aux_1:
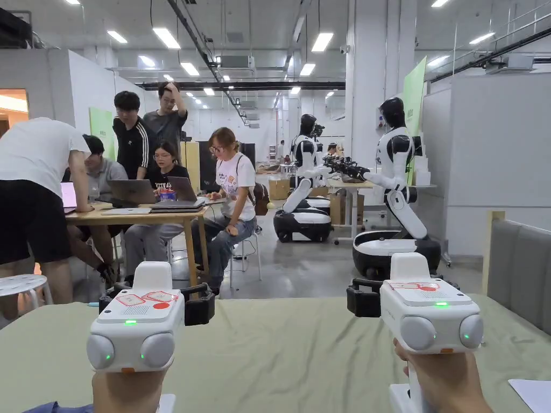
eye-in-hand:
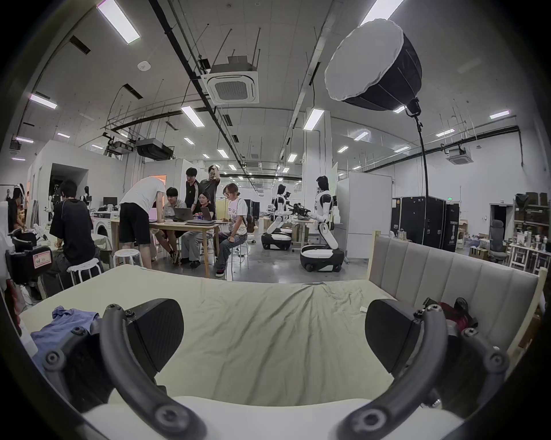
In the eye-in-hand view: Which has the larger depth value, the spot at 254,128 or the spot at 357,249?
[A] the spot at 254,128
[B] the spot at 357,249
A
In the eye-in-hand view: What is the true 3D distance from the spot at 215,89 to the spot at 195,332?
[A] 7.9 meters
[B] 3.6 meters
B
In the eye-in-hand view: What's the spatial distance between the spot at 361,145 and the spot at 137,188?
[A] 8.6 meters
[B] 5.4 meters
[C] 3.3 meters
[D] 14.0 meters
A
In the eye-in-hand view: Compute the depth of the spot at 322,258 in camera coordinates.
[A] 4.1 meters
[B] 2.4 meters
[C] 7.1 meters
B
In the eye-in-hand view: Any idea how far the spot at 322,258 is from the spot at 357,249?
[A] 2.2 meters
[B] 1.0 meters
B
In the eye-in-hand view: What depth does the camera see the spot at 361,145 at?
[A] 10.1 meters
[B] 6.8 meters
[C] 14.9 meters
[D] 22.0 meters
B
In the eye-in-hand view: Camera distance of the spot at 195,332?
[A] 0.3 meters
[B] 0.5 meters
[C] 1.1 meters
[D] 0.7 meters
B
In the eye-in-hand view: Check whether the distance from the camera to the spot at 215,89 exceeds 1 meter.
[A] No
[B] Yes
B
